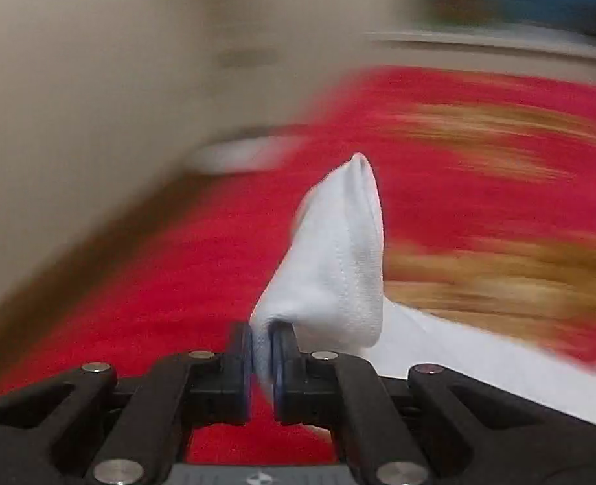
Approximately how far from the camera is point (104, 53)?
1.34 m

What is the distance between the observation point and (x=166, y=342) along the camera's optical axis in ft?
1.30

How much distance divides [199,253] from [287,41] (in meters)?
1.59

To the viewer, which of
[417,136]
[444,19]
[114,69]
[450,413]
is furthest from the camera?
[444,19]

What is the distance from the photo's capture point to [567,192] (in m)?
0.61

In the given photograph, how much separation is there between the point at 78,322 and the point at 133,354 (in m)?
0.09

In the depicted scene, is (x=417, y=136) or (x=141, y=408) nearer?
(x=141, y=408)

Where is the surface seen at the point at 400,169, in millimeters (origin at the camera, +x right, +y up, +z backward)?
(152, 107, -701)

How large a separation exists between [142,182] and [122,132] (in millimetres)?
199

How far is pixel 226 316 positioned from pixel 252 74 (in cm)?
169.3

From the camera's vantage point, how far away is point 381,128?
2.856 ft

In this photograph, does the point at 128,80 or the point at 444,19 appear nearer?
the point at 128,80

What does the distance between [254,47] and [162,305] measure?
5.290 ft

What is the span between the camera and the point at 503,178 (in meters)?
0.66

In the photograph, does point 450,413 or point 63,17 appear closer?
point 450,413

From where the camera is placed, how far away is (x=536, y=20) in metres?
2.01

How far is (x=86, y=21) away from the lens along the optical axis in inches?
48.82

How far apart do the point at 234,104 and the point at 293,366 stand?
205.3 centimetres

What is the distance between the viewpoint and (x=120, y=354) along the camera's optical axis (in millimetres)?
387

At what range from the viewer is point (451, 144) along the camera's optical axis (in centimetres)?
78.3

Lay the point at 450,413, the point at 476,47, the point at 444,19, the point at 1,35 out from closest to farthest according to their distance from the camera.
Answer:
the point at 450,413 < the point at 1,35 < the point at 476,47 < the point at 444,19

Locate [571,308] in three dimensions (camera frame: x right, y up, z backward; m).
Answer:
(0.262, -0.066, -0.407)

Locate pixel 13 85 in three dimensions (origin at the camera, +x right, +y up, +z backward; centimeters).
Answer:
(-74.6, 40.8, -106.5)
